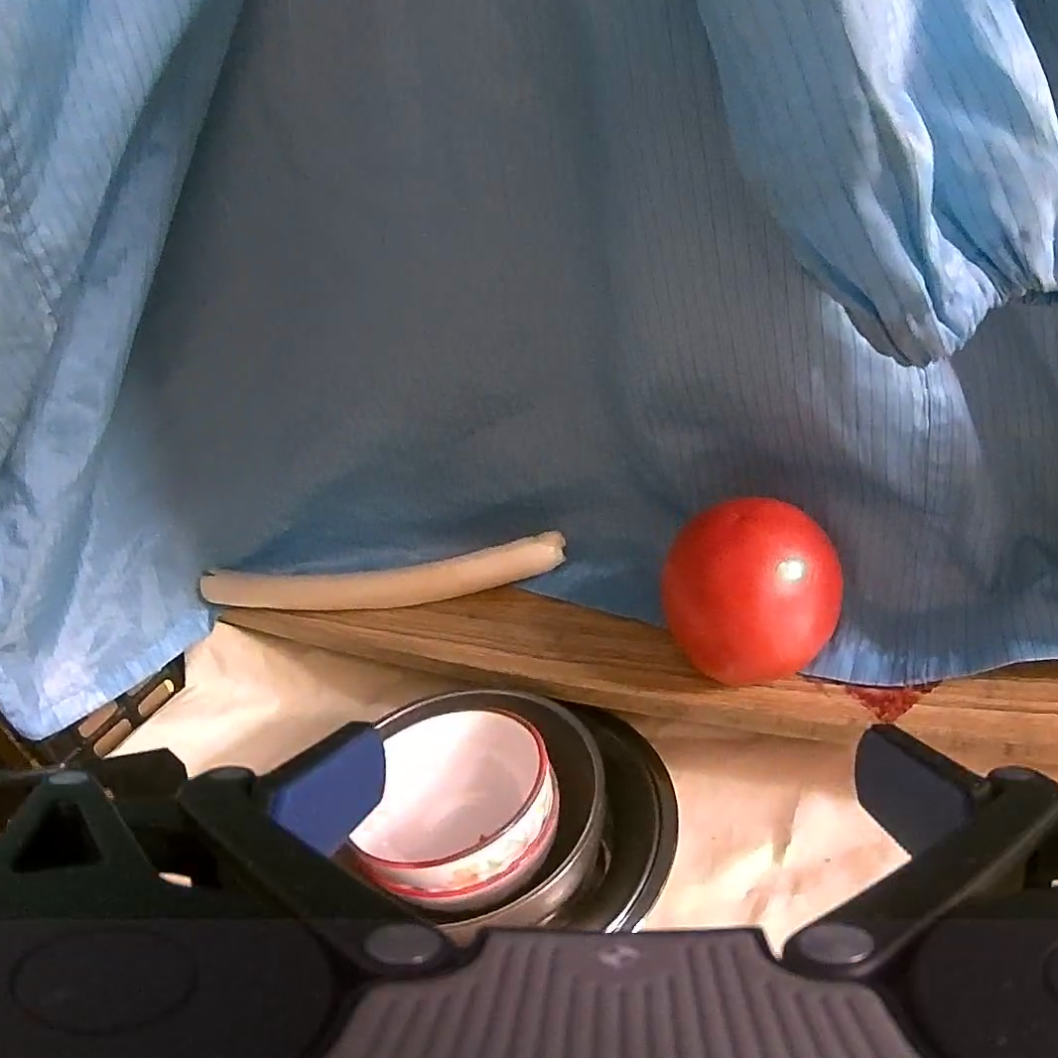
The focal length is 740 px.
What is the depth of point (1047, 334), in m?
0.227
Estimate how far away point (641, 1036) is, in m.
0.044
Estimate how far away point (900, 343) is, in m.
0.140
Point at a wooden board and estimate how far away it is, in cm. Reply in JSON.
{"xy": [573, 658], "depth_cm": 31.3}
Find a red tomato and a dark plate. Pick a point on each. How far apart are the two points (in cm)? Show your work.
Red tomato: at (751, 594), depth ~ 25.1 cm
Dark plate: at (647, 817), depth ~ 27.4 cm
Gap across the image ~ 9.6 cm
Depth gap = 27.4 - 25.1 = 2.3 cm
Total distance = sqrt(gap across the image**2 + depth gap**2) = sqrt(9.6**2 + 2.3**2) = 9.9 cm
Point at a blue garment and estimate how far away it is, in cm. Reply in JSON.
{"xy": [454, 281], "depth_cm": 30.2}
